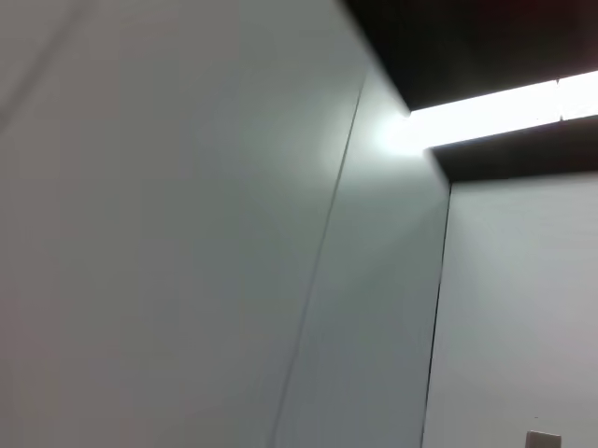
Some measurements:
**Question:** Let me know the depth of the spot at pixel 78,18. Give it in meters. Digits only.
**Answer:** 0.455

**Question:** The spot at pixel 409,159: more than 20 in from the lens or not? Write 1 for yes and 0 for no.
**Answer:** 1

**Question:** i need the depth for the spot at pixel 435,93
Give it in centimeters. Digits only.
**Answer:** 217.4

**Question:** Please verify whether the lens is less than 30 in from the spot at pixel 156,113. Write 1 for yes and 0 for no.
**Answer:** 1

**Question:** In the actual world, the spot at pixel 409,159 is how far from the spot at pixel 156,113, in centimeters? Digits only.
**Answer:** 60.6

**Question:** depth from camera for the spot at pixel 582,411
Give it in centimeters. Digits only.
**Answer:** 81.2

